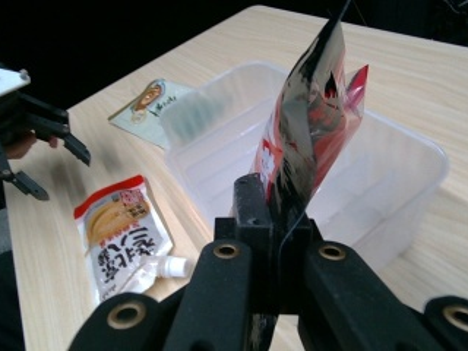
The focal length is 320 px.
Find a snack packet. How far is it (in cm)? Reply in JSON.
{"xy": [125, 237], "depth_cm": 32.1}
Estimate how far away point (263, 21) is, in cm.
63.4
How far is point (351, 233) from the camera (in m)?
0.265
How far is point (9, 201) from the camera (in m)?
0.452
